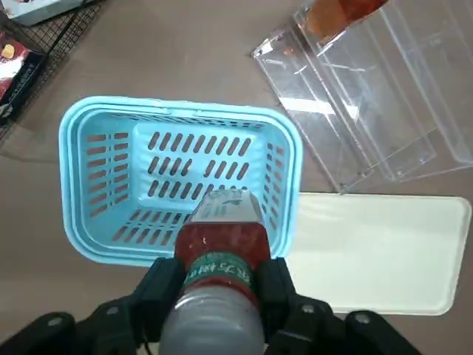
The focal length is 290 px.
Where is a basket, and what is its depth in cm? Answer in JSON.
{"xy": [140, 159], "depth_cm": 55.7}
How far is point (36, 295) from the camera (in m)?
0.624
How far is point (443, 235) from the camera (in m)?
0.586
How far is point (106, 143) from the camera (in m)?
0.456
